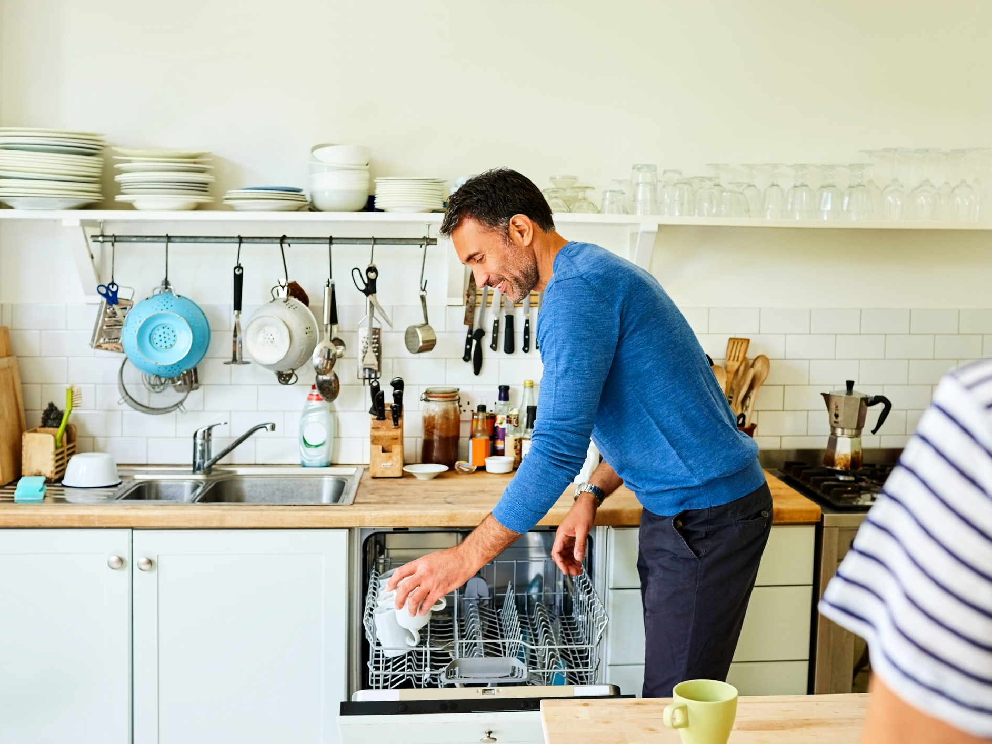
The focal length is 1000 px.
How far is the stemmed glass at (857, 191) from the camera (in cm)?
311.3
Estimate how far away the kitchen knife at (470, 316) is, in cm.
316.6
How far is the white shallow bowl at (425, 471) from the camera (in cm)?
303.7
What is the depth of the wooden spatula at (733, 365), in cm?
325.2
